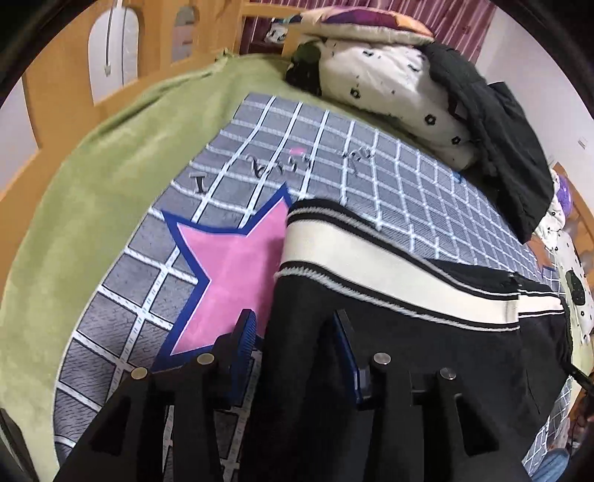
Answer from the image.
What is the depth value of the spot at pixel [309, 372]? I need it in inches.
Roughly 4.5 inches.
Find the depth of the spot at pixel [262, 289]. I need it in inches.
Roughly 6.4 inches.
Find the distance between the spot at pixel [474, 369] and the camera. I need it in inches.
Roughly 5.5 inches.
